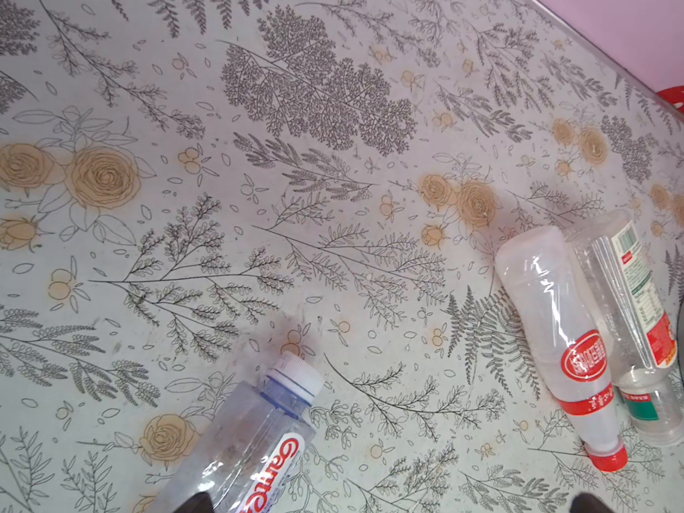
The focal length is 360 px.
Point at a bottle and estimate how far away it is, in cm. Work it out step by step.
Location: (532, 259)
Edges: (522, 234), (617, 470)
Apparent size = √((617 − 522)² + (470 − 234)²) = 254 px
Physical size ≈ 20.9 cm
Depth = focal length × physical size ÷ apparent size = 360 × 20.9 ÷ 254 = 29.6 cm
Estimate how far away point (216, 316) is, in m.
0.247
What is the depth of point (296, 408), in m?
0.219
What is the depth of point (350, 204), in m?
0.291
